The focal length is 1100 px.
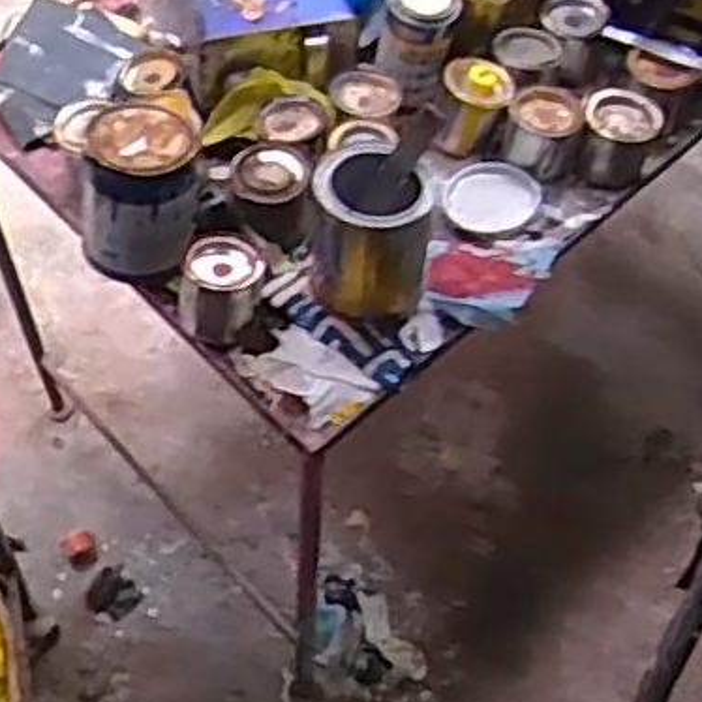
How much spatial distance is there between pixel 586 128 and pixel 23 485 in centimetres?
95.6

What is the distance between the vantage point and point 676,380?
182.2cm

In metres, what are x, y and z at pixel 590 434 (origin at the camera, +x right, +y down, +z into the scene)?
(0.372, 0.129, 1.757)

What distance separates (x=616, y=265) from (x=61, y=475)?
99.7cm

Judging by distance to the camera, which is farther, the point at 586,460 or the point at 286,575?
the point at 586,460

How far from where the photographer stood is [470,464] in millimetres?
1707

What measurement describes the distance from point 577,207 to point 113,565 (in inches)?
33.61

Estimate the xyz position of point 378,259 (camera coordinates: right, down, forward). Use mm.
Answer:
(24, -80, 961)

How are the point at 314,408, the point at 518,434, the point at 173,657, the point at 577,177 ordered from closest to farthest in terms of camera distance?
the point at 314,408
the point at 577,177
the point at 173,657
the point at 518,434

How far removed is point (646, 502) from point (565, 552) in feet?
0.510

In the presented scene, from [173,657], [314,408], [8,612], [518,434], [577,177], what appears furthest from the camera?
[518,434]

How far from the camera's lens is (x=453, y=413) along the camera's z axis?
172.8 centimetres

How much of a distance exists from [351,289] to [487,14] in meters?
0.363

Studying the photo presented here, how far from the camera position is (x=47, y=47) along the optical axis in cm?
112.9

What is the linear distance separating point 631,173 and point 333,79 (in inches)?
12.65

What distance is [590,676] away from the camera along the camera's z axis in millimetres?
1534

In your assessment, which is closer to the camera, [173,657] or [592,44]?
[592,44]

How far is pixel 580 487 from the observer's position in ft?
5.634

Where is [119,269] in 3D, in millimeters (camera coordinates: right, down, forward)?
(-210, -74, 983)

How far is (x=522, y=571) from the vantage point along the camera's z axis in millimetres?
1631

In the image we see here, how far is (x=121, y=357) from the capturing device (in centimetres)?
175.7

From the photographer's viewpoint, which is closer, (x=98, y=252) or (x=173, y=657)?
(x=98, y=252)

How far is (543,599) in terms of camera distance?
5.287ft
